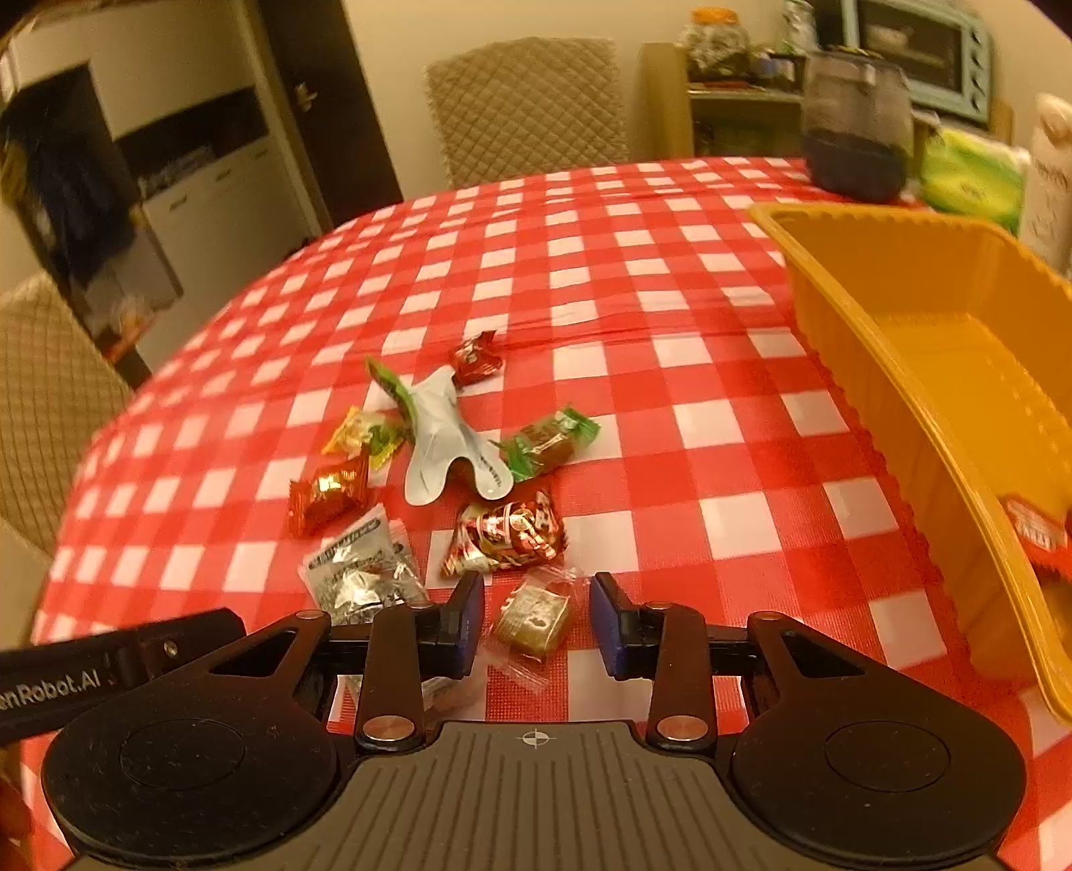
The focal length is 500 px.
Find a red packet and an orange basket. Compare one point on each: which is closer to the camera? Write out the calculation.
Red packet: pixel (336, 491), depth ≈ 21.0 cm
Orange basket: pixel (939, 325), depth ≈ 23.4 cm
Depths: 21.0 < 23.4
Closer: red packet
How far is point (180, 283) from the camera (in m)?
1.70
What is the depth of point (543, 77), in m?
0.86
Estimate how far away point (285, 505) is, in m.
0.23
